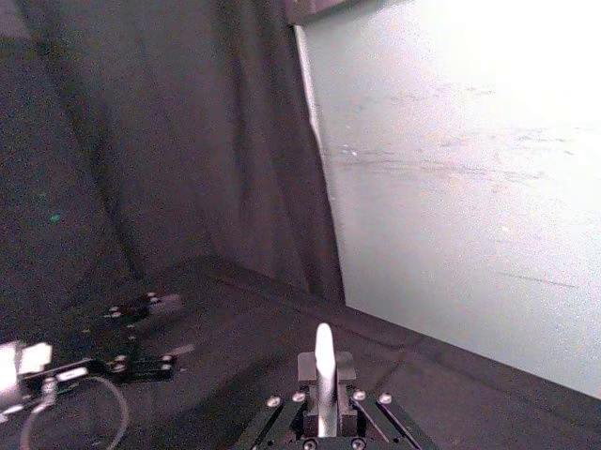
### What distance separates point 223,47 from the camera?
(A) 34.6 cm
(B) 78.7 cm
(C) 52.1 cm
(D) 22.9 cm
B

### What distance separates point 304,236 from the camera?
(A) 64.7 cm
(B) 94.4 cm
B

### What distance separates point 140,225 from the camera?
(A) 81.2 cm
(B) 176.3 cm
A

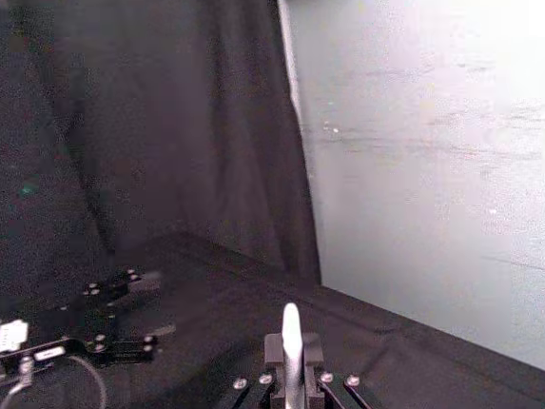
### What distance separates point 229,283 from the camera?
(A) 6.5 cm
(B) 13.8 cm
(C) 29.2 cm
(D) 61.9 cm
D

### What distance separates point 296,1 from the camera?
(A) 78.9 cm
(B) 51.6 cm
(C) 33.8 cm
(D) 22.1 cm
A

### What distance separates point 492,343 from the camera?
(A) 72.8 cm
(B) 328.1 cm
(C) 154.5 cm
A

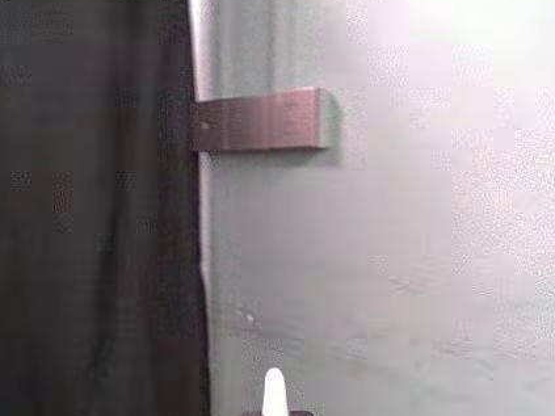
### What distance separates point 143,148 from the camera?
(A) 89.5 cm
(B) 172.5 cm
A

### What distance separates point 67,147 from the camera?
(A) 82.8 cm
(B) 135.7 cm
A

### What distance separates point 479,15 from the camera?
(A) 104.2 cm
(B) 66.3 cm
B

